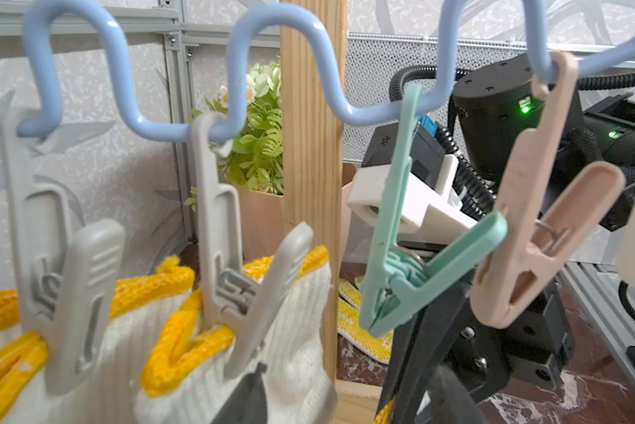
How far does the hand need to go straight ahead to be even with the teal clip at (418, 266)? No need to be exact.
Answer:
4 cm along the approach axis.
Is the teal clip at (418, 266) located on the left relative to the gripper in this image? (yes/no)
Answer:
no
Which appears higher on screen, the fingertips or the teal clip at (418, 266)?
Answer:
In the shot, the teal clip at (418, 266) appears higher than the fingertips.
